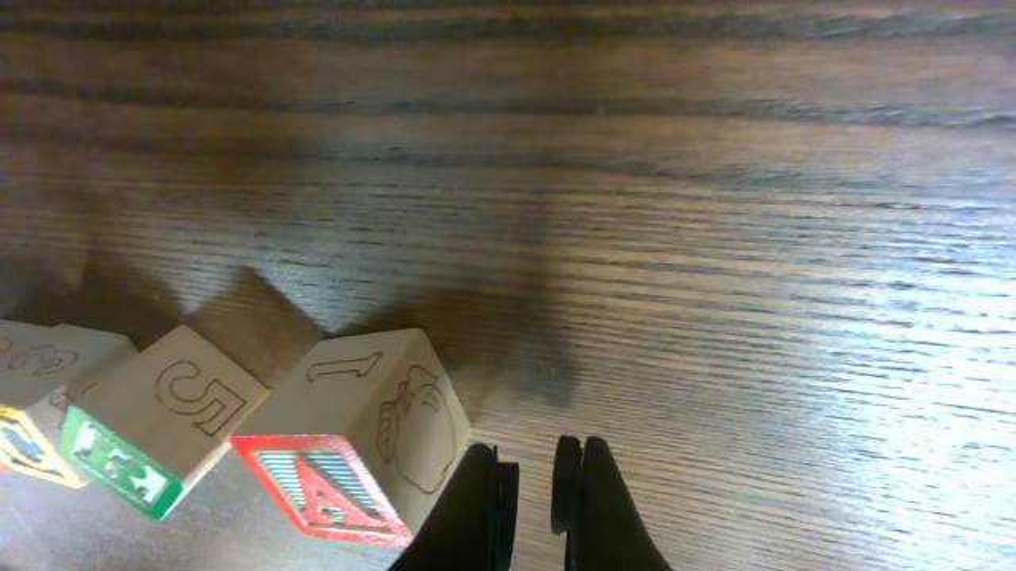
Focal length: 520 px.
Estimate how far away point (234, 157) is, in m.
0.10
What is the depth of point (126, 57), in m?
0.10
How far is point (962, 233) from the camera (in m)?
0.07
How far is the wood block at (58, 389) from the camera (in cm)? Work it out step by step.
Actual size ≈ 4.2 cm
Opposite edges: (43, 478), (70, 325)
Size in the image = sqrt((70 - 43)^2 + (478 - 325)^2) = 155 px
Distance from the camera = focal length * actual size / size in the image = 520 * 4.2 / 155 = 14.1 cm
